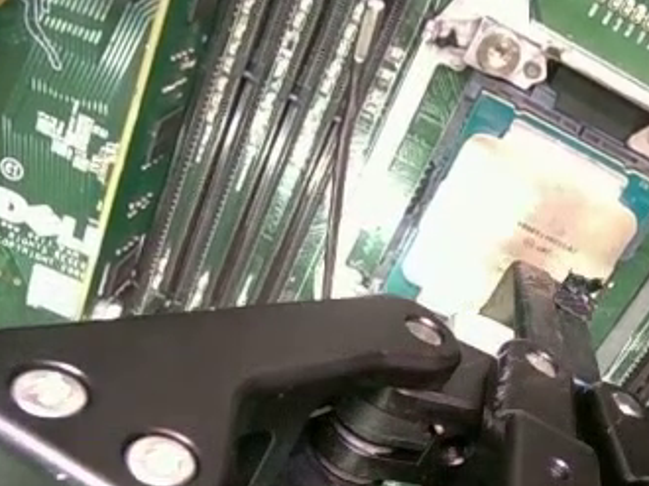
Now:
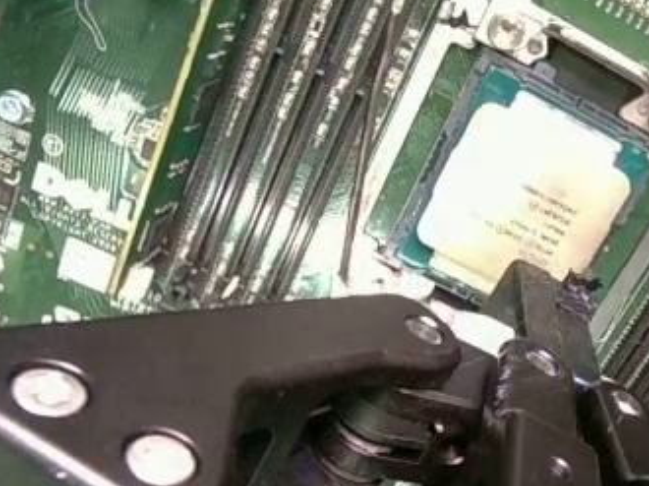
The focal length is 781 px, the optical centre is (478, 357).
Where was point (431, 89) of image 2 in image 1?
[417, 114]
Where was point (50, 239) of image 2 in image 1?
[16, 265]
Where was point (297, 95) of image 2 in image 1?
[270, 121]
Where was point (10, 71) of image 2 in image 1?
out of view
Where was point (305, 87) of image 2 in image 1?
[278, 112]
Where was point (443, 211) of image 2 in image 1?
[430, 247]
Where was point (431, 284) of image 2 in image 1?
hidden
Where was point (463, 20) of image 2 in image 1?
[451, 40]
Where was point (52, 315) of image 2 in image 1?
hidden
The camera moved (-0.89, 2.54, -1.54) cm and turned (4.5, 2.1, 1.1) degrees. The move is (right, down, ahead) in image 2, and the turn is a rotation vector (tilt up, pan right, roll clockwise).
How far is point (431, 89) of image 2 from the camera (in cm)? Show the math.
Same point in image 1: (417, 114)
Lens distortion: small
Without the rotation = (417, 114) rotated by (-4.5, -2.1, -1.1) degrees = (386, 181)
Parallax in y = 181 - 89 = 92 px
Pixels from centre = 181 - 357 = -176 px
Depth = (focal length * move down - pixels from centre * move ahead) / parallax = (781 * 2.54 - (-176) * (-1.54)) / 92 = (1983.74 - 271.04) / 92 = 1712.7 / 92 = 18.6 cm
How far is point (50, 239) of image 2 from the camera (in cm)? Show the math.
Same point in image 1: (16, 265)
Lens distortion: small
Without the rotation = (16, 265) rotated by (-4.5, -2.1, -1.1) degrees = (-22, 335)
Parallax in y = 335 - 239 = 96 px
Pixels from centre = 335 - 357 = -22 px
Depth = (focal length * move down - pixels from centre * move ahead) / parallax = (781 * 2.54 - (-22) * (-1.54)) / 96 = (1983.74 - 33.88) / 96 = 1949.86 / 96 = 20.3 cm
